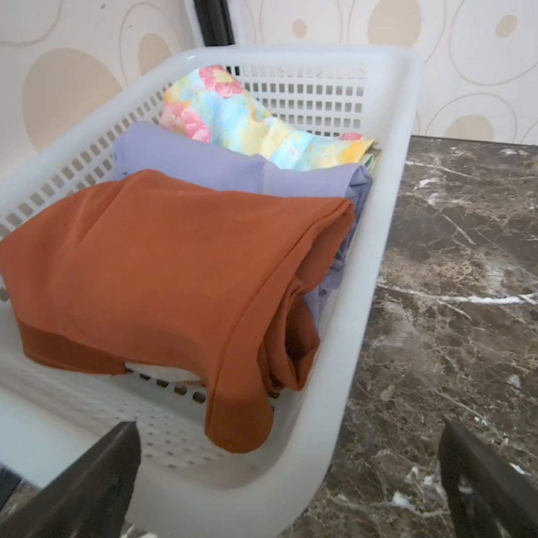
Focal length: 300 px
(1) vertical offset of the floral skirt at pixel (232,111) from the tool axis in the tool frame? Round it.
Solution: 8cm up
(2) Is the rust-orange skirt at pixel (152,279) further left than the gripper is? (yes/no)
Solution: yes
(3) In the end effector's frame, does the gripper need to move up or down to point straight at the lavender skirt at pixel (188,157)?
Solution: up
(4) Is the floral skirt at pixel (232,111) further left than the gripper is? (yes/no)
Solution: yes
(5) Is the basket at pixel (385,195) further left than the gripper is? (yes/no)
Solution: no
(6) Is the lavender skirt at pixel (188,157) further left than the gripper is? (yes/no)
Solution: yes
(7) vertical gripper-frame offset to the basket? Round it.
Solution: 5cm up
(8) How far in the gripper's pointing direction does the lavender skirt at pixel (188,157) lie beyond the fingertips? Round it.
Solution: about 19cm
